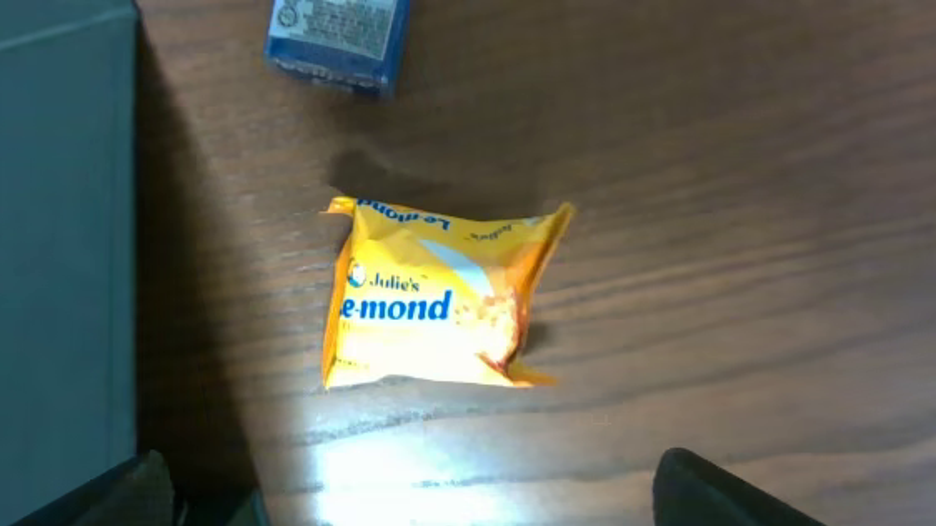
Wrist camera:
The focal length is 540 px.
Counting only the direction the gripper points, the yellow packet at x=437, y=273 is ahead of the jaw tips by 68 mm.
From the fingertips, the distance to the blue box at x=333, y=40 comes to 126 mm.
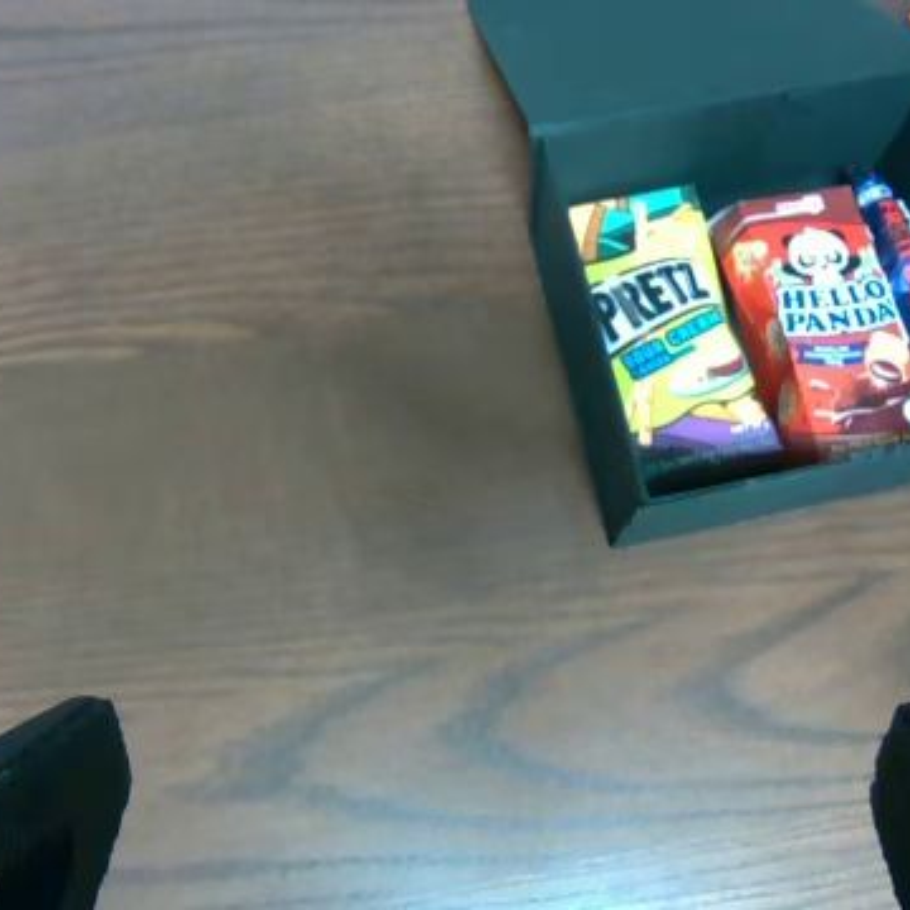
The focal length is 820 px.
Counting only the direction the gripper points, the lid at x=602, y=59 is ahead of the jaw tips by 384 mm.
